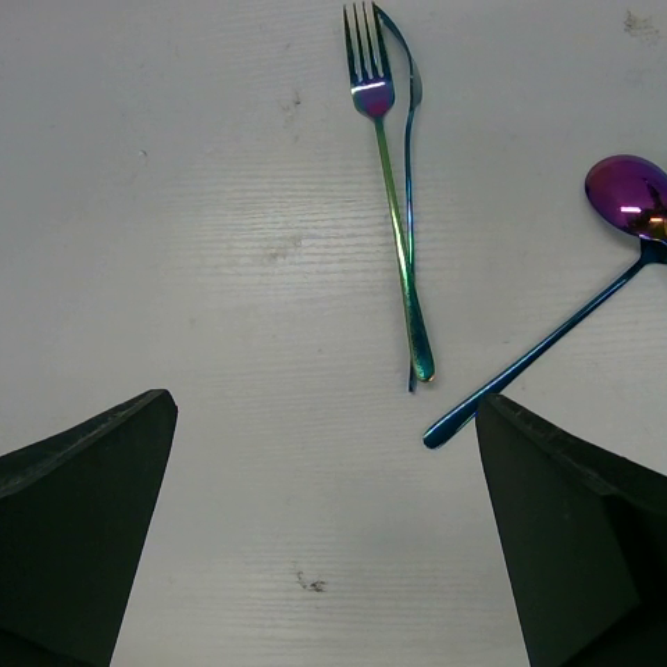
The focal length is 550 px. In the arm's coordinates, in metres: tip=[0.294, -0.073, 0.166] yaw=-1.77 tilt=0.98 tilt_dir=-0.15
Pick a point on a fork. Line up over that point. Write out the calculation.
Fork: pixel (370, 79)
Spot straight below the gripper: (356, 397)
Gap right in the image ≈ 0.008 m
Gap up in the image ≈ 0.176 m
Image right, in the arm's axes = (cos(yaw), sin(yaw)) = (cos(-1.77), sin(-1.77)) = (-0.198, -0.980)
Image up, in the arm's axes = (-sin(yaw), cos(yaw)) = (0.980, -0.198)
Move = gap right × image right + gap up × image up = 0.008 × (-0.198, -0.980) + 0.176 × (0.980, -0.198) = (0.171, -0.043) m
Goal = tip + move = (0.294, -0.073) + (0.171, -0.043) = (0.465, -0.116) m
Length of the move = √(0.171² + (-0.043)²) = 0.176 m
Already lined up (within 0.02 m)? 0.176 ≥ 0.02, so no
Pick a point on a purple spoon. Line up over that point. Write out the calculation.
Purple spoon: pixel (630, 191)
Spot straight below the gripper: (356, 397)
Gap right in the image ≈ 0.142 m
Gap up in the image ≈ 0.106 m
Image right, in the arm's axes = (cos(yaw), sin(yaw)) = (cos(-1.77), sin(-1.77)) = (-0.198, -0.980)
Image up, in the arm's axes = (-sin(yaw), cos(yaw)) = (0.980, -0.198)
Move = gap right × image right + gap up × image up = 0.142 × (-0.198, -0.980) + 0.106 × (0.980, -0.198) = (0.076, -0.160) m
Goal = tip + move = (0.294, -0.073) + (0.076, -0.160) = (0.370, -0.233) m
Length of the move = √(0.076² + (-0.160)²) = 0.177 m
Already lined up (within 0.02 m)? 0.177 ≥ 0.02, so no
